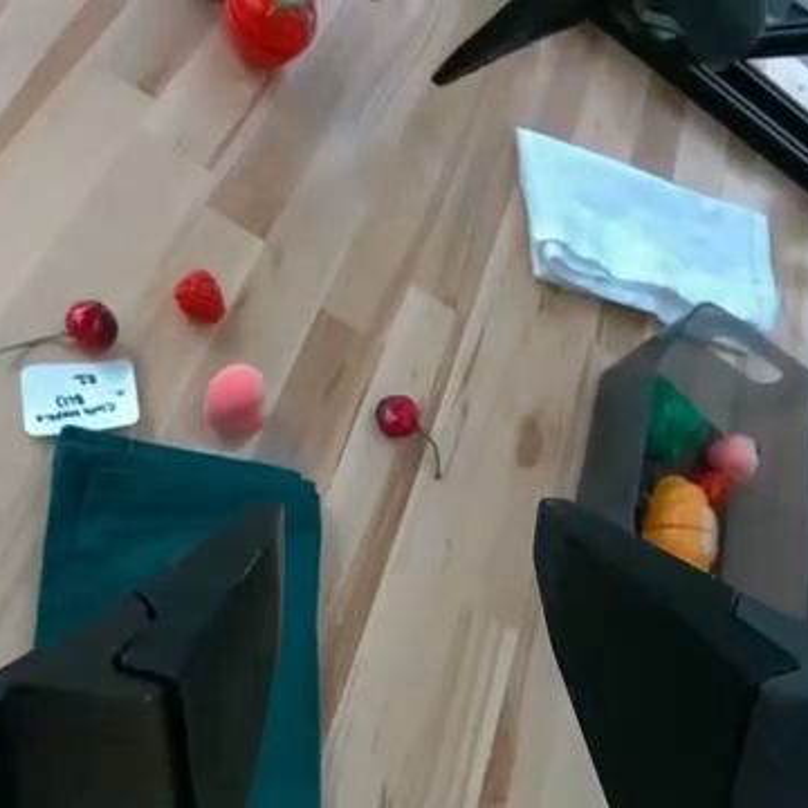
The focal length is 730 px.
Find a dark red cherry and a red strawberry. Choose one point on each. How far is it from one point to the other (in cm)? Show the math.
Dark red cherry: at (90, 326), depth ≈ 33.4 cm
Red strawberry: at (203, 292), depth ≈ 36.4 cm
Difference across the image ≈ 5.0 cm
Depth difference = 36.4 - 33.4 = 3.0 cm
Total distance = √(difference across the image² + depth difference²) = √(5.0² + 3.0²) = 5.8 cm
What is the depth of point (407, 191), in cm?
47.0
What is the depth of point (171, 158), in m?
0.402
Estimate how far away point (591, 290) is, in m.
0.502
